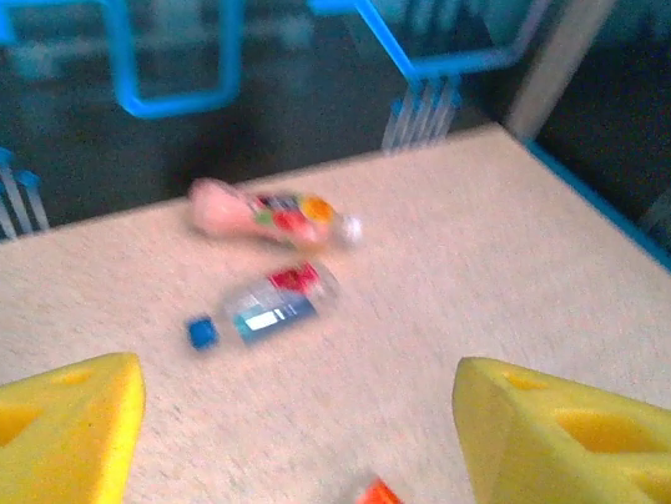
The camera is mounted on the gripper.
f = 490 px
Give the straight-line distance between the blue cap at pixel [203, 334] and the tool tip.
A: 40.3 cm
B: 8.3 cm
C: 18.3 cm
D: 88.5 cm
=> A: 40.3 cm
